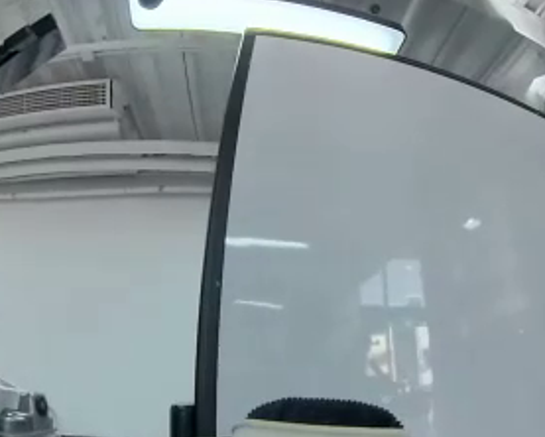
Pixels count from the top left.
How far away does the surface at (219, 294) sit from the point where this was shot (m)?
Answer: 0.286 metres
Depth reading at the surface at (400, 215) (m)?
Answer: 0.350 metres
From where the camera is, is the surface at (526, 396) the more distant one compared to the surface at (105, 359)? (Y/N)
Answer: N
